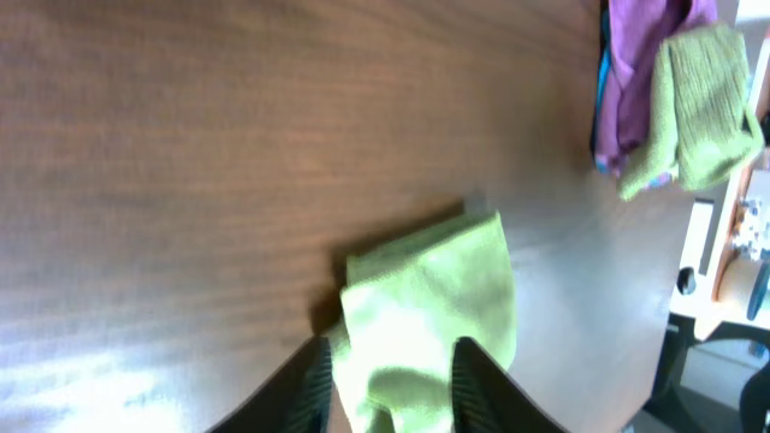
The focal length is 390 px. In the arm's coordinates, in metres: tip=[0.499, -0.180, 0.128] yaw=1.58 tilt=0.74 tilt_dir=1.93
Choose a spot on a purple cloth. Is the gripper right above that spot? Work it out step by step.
Purple cloth: at (645, 19)
Going straight down, the gripper lands at: (214, 238)
Gap right in the image ≈ 0.386 m
Gap up in the image ≈ 0.157 m
Image right, in the arm's axes = (cos(yaw), sin(yaw)) = (cos(1.58), sin(1.58)) = (-0.009, 1.000)
Image up, in the arm's axes = (-sin(yaw), cos(yaw)) = (-1.000, -0.009)
Move = gap right * image right + gap up * image up = 0.386 * (-0.009, 1.000) + 0.157 * (-1.000, -0.009) = (-0.160, 0.385) m
New position = tip + move = (0.499, -0.180) + (-0.160, 0.385) = (0.339, 0.205) m
Distance to move = sqrt((-0.160)^2 + 0.385^2) = 0.417 m
Lined up (within 0.02 m)? 0.417 >= 0.02, so no
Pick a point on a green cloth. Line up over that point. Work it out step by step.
Green cloth: at (428, 290)
Going straight down, the gripper lands at: (214, 238)
Gap right in the image ≈ 0.117 m
Gap up in the image ≈ -0.046 m
Image right, in the arm's axes = (cos(yaw), sin(yaw)) = (cos(1.58), sin(1.58)) = (-0.009, 1.000)
Image up, in the arm's axes = (-sin(yaw), cos(yaw)) = (-1.000, -0.009)
Move = gap right * image right + gap up * image up = 0.117 * (-0.009, 1.000) + (-0.046) * (-1.000, -0.009) = (0.045, 0.117) m
New position = tip + move = (0.499, -0.180) + (0.045, 0.117) = (0.544, -0.063) m
Distance to move = sqrt(0.045^2 + 0.117^2) = 0.125 m
Lined up to begin with (within 0.02 m)? 0.125 >= 0.02, so no
